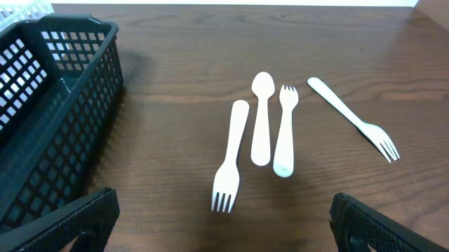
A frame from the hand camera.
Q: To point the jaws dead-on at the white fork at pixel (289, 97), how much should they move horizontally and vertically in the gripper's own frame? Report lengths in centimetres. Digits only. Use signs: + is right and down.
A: (9.5, 2.9)
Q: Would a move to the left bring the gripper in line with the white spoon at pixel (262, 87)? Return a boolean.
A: False
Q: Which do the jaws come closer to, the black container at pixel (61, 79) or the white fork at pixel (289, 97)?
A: white fork
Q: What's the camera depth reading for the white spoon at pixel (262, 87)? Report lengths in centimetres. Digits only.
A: 33.9
